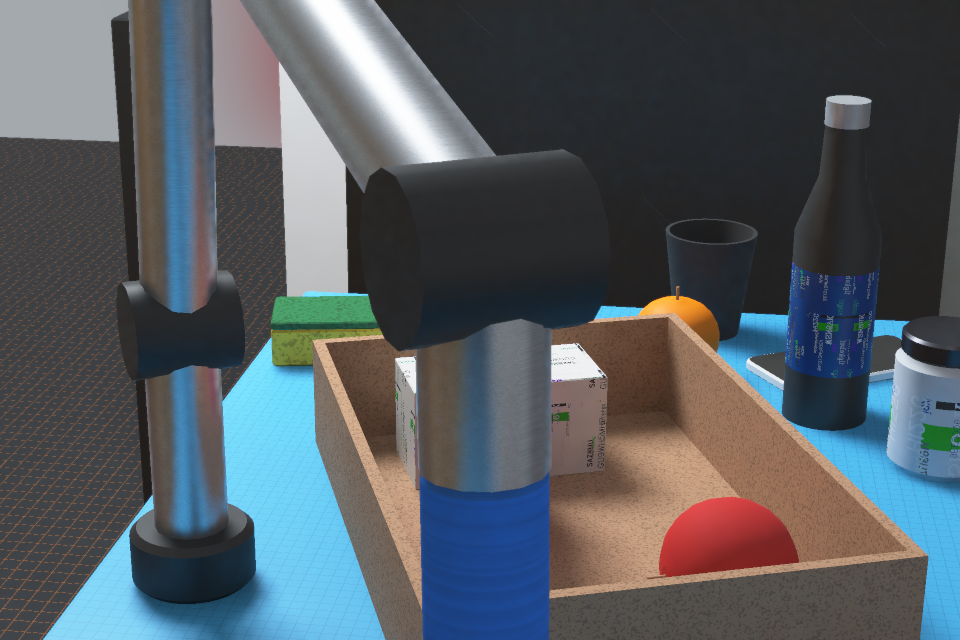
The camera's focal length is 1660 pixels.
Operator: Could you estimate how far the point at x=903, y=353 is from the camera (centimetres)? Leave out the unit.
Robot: 109.9
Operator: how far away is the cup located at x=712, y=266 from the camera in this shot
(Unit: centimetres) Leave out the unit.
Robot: 131.9
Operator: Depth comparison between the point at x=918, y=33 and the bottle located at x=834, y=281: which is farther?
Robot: point at x=918, y=33
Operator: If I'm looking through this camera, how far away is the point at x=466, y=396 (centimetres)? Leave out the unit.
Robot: 49.1
